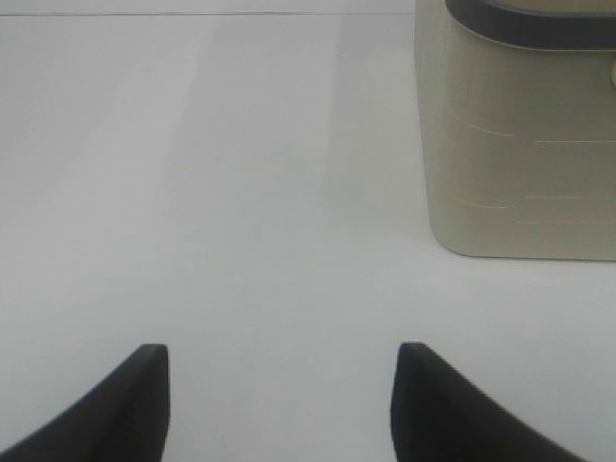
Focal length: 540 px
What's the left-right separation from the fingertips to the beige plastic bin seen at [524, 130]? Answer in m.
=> right by 0.148m
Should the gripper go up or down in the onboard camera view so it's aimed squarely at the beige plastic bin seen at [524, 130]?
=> up
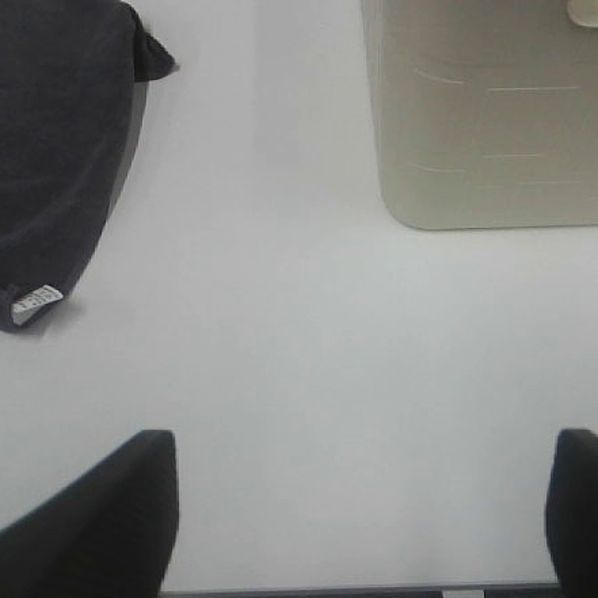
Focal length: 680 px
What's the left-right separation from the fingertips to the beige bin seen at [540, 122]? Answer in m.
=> right by 0.099m
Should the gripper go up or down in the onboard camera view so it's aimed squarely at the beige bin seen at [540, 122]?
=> up
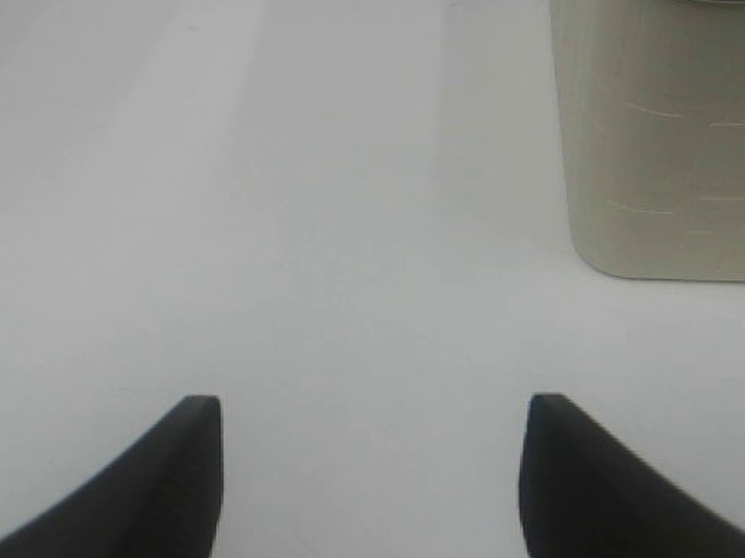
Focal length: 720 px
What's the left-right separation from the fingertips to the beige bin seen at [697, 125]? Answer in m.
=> right by 0.151m
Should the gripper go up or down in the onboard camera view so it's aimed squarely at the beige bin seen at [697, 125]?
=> up
